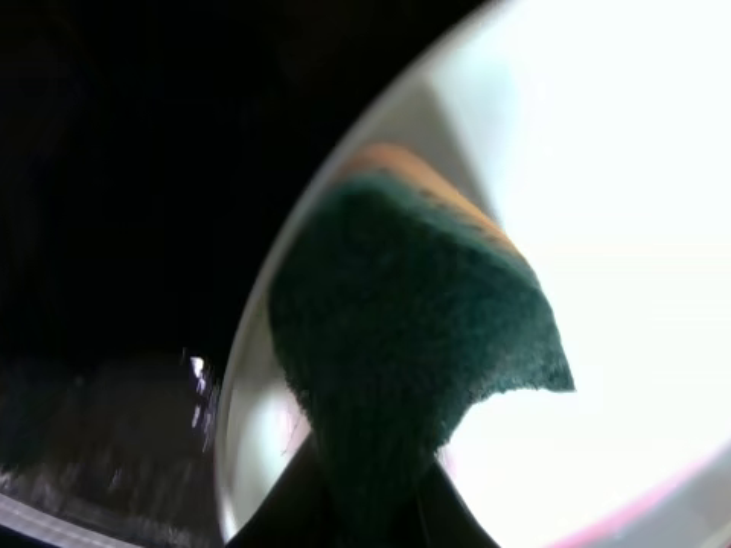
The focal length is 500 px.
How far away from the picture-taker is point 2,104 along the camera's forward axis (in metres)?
0.07

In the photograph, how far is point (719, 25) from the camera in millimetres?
99

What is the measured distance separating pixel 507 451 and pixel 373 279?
8.4cm

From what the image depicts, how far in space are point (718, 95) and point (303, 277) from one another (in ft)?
0.32

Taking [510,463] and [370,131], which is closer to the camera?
[370,131]

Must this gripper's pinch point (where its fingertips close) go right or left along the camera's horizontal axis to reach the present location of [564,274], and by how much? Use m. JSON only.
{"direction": "right", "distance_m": 0.047}

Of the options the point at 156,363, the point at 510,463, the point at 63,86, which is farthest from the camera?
the point at 510,463

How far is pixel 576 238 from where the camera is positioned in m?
0.11

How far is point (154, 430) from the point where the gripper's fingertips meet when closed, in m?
0.04

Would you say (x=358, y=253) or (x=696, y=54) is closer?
(x=358, y=253)

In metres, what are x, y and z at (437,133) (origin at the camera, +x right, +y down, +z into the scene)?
(0.013, -0.026, 0.090)

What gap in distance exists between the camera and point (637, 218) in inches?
4.48

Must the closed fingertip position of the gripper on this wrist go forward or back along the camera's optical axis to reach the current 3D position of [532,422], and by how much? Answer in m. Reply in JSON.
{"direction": "forward", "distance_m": 0.036}

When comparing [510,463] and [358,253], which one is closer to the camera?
[358,253]

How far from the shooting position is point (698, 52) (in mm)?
99

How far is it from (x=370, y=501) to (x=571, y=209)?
2.87 inches

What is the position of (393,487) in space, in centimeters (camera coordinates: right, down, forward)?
(0.4, 3.0, 7.0)

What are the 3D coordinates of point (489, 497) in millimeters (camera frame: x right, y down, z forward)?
(36, 64, 141)

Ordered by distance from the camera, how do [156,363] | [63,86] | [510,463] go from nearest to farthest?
[63,86]
[156,363]
[510,463]

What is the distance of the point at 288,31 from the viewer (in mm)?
79

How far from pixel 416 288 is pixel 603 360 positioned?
0.08m

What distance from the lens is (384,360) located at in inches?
2.87

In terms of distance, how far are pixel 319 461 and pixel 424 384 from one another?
0.065 feet

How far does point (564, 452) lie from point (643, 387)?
0.03 metres

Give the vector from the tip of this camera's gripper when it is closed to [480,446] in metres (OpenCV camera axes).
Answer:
(0.032, 0.011, 0.034)

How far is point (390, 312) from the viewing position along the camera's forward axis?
7.5 centimetres

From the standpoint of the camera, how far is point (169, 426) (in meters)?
0.10
